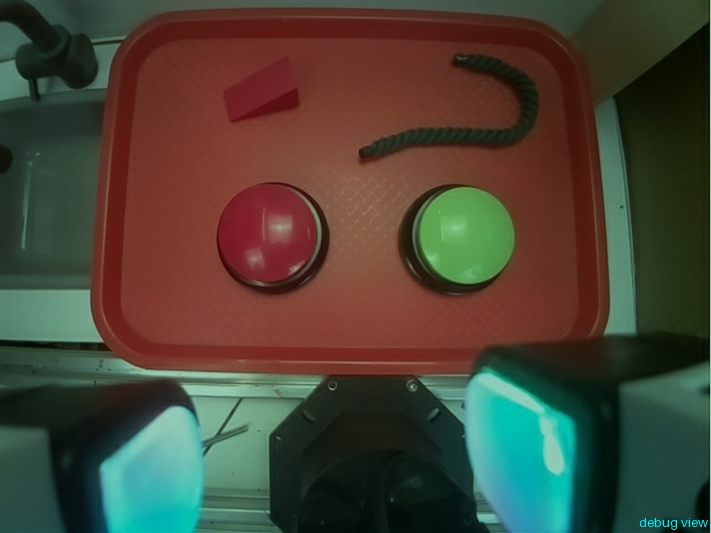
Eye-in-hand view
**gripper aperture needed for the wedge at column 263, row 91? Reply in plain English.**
The true width of the wedge at column 263, row 91 is 3 cm.

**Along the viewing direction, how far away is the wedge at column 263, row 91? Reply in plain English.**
The camera is separated from the wedge at column 263, row 91 by 29 cm.

